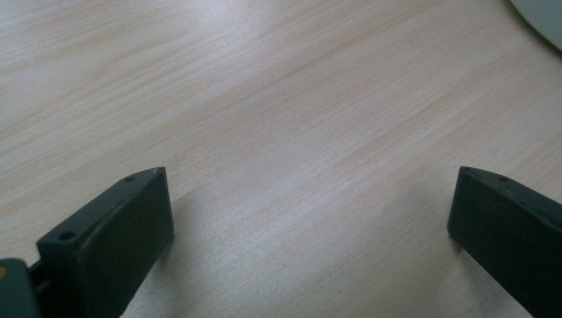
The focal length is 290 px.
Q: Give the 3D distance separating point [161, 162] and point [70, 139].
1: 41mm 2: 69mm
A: 1
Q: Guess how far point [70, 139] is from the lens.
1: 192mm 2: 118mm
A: 2
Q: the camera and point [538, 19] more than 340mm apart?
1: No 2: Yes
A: 1
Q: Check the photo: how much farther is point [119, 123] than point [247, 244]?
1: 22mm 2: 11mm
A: 1
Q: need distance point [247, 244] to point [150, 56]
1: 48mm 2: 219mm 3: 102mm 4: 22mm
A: 3
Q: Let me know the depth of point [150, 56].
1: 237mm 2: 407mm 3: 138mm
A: 3
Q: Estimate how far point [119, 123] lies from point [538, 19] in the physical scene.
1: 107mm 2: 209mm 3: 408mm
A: 2
